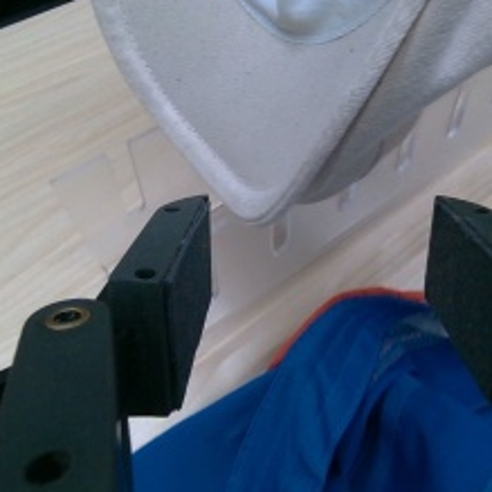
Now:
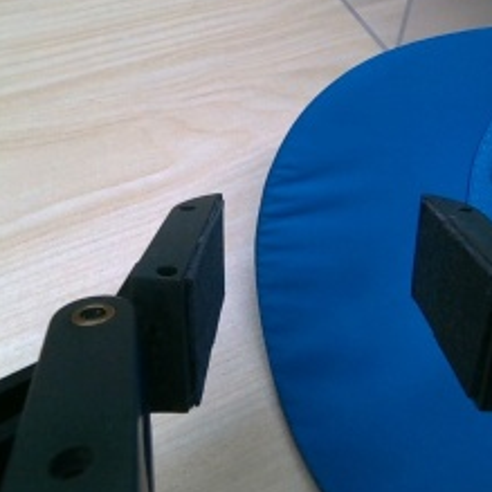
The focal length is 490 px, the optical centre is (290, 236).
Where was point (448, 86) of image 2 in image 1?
[164, 487]
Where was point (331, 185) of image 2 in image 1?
out of view
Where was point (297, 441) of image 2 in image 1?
out of view
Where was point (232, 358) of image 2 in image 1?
out of view
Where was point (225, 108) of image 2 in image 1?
hidden
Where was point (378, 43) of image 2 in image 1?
hidden
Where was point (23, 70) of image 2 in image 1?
out of view
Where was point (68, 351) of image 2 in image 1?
on the gripper
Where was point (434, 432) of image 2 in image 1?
out of view
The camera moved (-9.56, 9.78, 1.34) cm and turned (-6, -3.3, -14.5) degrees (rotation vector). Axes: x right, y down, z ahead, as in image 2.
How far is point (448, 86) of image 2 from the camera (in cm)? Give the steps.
Same point in image 1: (164, 487)
Lens distortion: small
Corrected for the turn = (164, 487) rotated by (6, 3.3, 14.5) degrees = (149, 389)
Disparity in y = 389 - 86 = 303 px
Pixels from centre = 389 - 236 = 153 px
Depth = (focal length * move down - pixels from centre * move ahead) / disparity = (490 * 9.78 - 153 * 1.34) / 303 = (4792.2 - 205.02) / 303 = 4587.18 / 303 = 15.1 cm
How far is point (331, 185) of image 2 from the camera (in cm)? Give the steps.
Same point in image 1: out of view, so can't triangulate
Depth by eye ≈ 14.4 cm
